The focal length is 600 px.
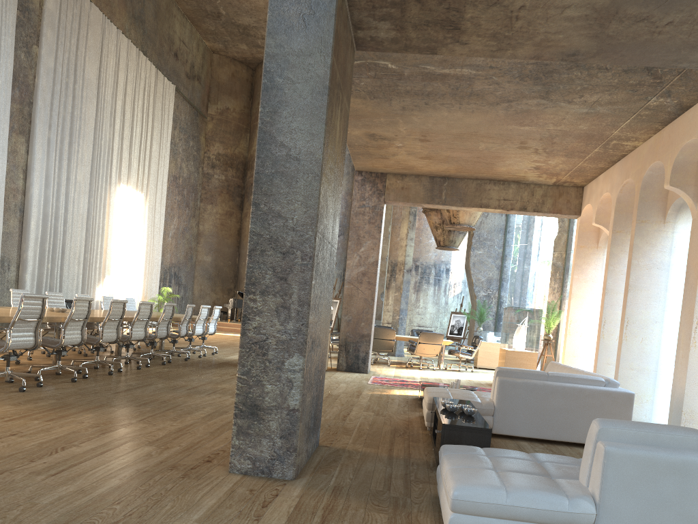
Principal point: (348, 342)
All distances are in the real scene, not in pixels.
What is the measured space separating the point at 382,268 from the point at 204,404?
495 inches

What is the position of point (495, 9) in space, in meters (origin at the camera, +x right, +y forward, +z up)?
(0.99, 4.06, 2.25)

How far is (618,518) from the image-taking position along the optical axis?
9.25 ft

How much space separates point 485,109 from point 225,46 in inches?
809

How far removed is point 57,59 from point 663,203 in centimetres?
1401

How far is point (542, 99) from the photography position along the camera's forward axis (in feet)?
23.2

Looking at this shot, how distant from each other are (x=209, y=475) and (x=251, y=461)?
0.28m

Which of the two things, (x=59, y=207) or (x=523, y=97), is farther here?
(x=59, y=207)

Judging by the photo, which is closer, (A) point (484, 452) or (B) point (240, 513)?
(B) point (240, 513)

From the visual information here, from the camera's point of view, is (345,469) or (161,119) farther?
(161,119)

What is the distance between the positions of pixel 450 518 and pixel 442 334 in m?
10.9

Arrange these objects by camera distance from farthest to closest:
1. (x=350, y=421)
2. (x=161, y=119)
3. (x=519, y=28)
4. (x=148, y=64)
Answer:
1. (x=161, y=119)
2. (x=148, y=64)
3. (x=350, y=421)
4. (x=519, y=28)

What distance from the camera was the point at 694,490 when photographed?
2.78m

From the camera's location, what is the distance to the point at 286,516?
325cm

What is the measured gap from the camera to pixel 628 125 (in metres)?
7.65

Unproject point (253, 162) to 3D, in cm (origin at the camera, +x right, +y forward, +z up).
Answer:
(-413, 2599, 782)

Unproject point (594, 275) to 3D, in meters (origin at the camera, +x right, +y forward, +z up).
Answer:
(4.58, 11.17, 1.25)

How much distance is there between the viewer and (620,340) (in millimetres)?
8432

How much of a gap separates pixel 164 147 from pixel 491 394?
1841 centimetres

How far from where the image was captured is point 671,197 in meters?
8.13

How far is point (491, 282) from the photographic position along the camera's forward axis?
57.8ft

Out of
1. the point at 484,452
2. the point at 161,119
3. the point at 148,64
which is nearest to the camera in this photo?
the point at 484,452

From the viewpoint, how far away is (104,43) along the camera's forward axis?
54.4 ft
